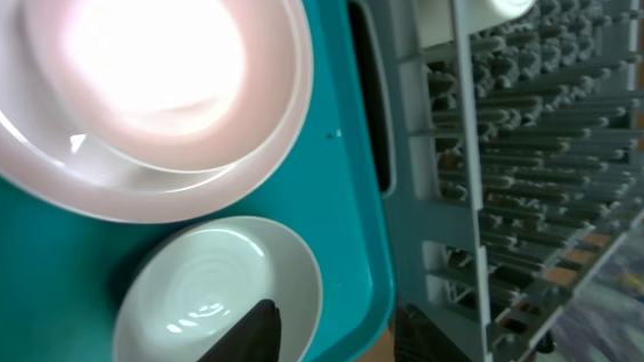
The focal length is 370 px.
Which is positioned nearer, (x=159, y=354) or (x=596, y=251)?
(x=159, y=354)

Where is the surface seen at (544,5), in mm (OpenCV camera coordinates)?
(260, -205, 419)

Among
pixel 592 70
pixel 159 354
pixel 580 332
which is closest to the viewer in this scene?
pixel 159 354

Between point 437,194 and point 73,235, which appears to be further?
point 437,194

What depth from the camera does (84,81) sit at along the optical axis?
192 millimetres

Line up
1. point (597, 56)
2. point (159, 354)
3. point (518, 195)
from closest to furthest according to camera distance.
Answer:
1. point (159, 354)
2. point (518, 195)
3. point (597, 56)

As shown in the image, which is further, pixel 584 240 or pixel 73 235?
pixel 584 240

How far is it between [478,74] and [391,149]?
0.488ft

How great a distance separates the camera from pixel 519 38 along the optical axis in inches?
15.51

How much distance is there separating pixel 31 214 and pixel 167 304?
8.8 cm

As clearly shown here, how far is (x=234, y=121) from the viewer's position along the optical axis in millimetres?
232

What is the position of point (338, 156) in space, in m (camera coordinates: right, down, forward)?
(0.014, -0.020, 0.299)

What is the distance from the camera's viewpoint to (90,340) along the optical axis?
0.692 ft

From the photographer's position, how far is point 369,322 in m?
0.332

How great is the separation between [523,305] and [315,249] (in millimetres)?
240

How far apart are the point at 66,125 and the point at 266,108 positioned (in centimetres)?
10.0

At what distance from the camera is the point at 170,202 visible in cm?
20.9

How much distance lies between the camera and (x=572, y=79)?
43.1cm

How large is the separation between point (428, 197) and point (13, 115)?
24.8 cm

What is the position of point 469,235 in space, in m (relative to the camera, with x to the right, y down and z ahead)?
(0.105, 0.038, 0.256)

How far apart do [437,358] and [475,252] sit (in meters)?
0.214

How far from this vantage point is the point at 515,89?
1.331 feet

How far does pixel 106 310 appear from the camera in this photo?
0.214 meters
